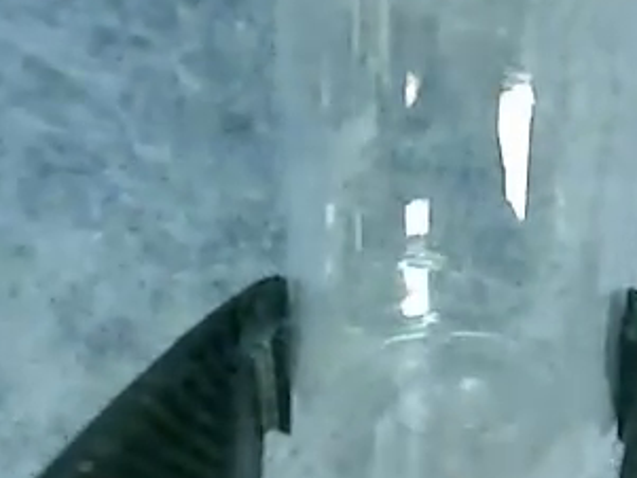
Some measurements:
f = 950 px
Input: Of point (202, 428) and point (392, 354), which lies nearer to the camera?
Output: Point (202, 428)
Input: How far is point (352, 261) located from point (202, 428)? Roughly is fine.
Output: 4 cm
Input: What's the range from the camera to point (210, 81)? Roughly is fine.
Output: 13 cm
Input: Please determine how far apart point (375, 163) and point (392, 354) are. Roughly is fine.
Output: 3 cm
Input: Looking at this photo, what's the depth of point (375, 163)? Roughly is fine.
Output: 12 cm
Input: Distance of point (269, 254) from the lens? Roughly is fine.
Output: 14 cm
